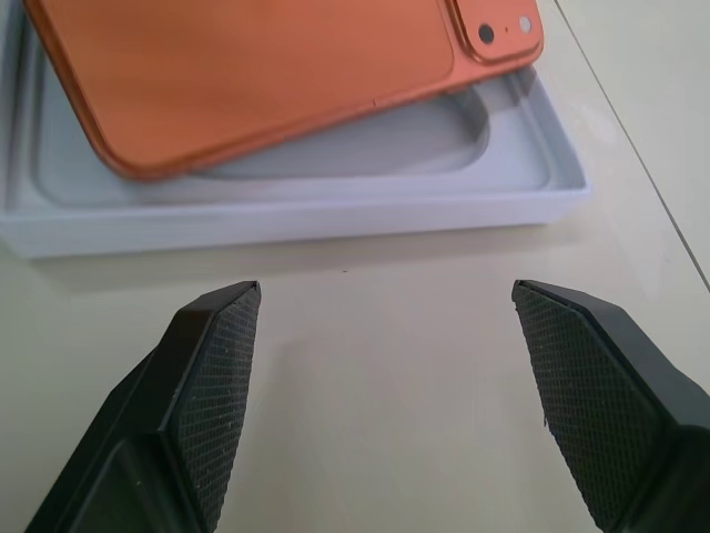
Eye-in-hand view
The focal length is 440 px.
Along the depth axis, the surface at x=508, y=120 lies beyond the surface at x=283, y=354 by 74 mm.
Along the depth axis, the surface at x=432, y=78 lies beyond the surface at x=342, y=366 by 30 mm.
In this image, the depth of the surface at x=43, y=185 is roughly 120 mm.
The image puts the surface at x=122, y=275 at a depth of 119 mm.
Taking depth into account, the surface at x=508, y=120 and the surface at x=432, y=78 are 58 mm apart.
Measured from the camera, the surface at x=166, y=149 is 112 mm away.
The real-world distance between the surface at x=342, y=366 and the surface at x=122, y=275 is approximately 65 mm.
